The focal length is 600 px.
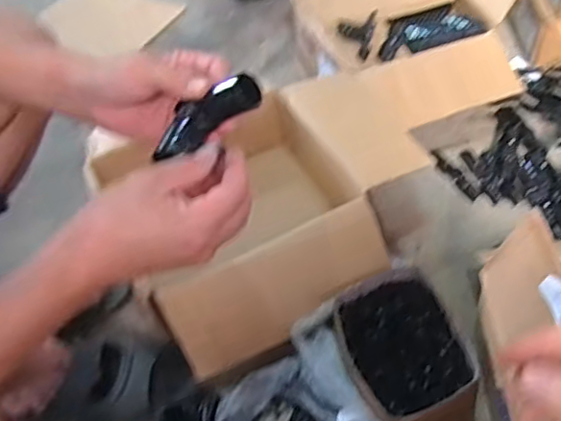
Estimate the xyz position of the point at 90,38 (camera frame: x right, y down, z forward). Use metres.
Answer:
(-0.362, -0.341, 1.296)

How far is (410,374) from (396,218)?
0.296 meters

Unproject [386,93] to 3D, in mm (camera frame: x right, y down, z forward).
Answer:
(181, -199, 1006)

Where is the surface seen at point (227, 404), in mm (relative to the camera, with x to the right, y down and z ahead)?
(-63, 250, 817)

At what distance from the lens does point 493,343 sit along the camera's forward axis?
0.717 m

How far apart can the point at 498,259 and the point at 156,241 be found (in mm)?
451

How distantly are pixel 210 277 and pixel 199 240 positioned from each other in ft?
1.132

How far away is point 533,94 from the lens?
113.1 cm

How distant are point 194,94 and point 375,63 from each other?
1.973 feet

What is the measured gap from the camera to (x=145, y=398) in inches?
32.34

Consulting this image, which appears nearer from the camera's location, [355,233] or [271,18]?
[355,233]

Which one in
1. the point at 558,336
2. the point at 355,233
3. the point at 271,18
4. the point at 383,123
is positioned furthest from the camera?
the point at 271,18

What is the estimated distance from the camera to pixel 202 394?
0.842 meters

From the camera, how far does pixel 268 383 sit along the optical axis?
0.811 m

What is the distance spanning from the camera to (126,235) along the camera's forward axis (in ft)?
1.503

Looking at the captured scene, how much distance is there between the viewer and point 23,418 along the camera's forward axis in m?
0.810

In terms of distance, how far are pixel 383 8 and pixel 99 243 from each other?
0.884m

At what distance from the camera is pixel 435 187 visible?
1.015 metres

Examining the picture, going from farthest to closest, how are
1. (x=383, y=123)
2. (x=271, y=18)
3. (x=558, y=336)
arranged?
(x=271, y=18) → (x=383, y=123) → (x=558, y=336)

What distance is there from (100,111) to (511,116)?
0.791 meters

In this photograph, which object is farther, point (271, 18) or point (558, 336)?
point (271, 18)

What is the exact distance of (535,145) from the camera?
103.4 cm

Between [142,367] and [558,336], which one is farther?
[142,367]
